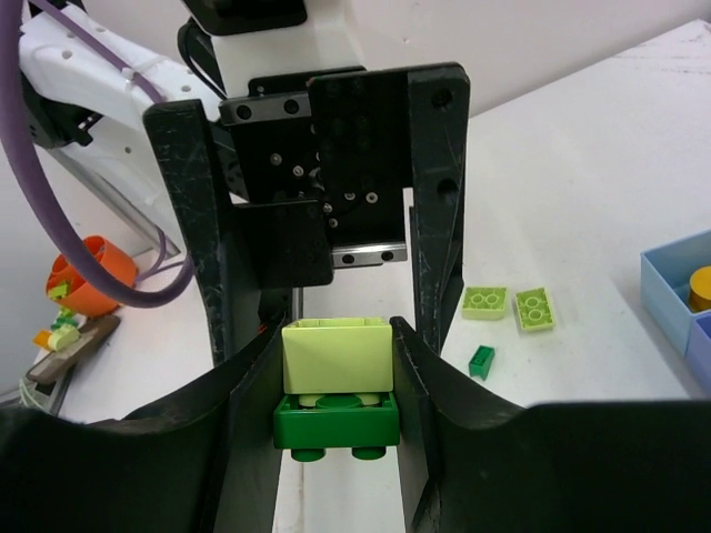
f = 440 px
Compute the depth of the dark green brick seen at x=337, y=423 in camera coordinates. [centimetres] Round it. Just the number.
11
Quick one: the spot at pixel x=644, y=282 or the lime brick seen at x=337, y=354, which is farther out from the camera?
spot at pixel x=644, y=282
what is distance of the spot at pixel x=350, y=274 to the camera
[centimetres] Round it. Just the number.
63
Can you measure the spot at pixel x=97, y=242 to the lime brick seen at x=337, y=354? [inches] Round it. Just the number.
34
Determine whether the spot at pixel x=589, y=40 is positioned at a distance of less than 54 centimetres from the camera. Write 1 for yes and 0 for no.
0
